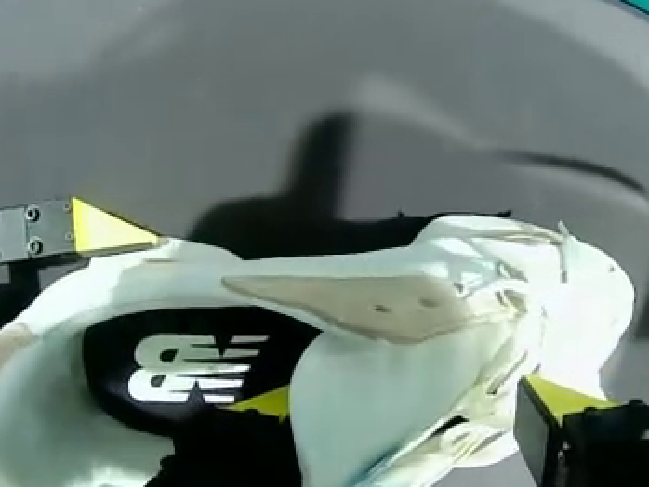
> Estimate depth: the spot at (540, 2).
About 8.2 in
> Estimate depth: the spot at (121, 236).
About 5.6 in
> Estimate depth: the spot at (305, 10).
About 7.3 in
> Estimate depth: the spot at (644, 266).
About 9.2 in
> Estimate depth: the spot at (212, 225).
About 7.2 in
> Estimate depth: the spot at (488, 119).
About 8.1 in
